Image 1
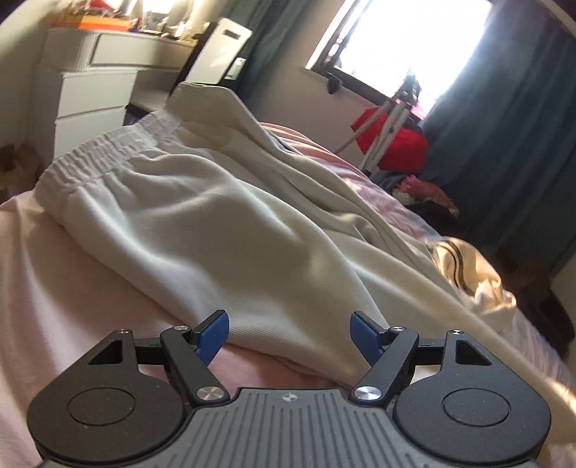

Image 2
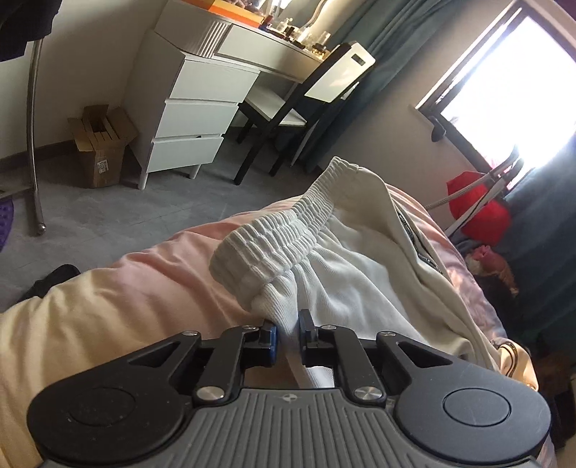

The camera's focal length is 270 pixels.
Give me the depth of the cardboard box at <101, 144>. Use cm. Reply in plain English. The distance from the camera to the cardboard box at <101, 144> is 76.6 cm.
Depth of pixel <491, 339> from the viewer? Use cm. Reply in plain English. Pixel <491, 339> sits 51.8 cm from the camera.
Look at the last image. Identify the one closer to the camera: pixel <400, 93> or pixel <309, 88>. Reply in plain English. Of pixel <400, 93> and pixel <309, 88>, the shallower in depth is pixel <309, 88>.
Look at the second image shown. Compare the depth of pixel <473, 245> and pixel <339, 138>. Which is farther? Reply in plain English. Of pixel <473, 245> and pixel <339, 138>, the camera is farther from pixel <339, 138>.
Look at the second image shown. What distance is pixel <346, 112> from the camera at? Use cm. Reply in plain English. The range from the camera to pixel <346, 112> is 160.4 cm.
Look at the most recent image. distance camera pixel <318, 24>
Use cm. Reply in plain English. Pixel <318, 24> has a depth from the camera of 120.8 cm.
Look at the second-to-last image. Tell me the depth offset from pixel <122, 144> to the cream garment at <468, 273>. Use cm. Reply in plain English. The depth of the cream garment at <468, 273> exceeds that of pixel <122, 144> by 22.4 cm.
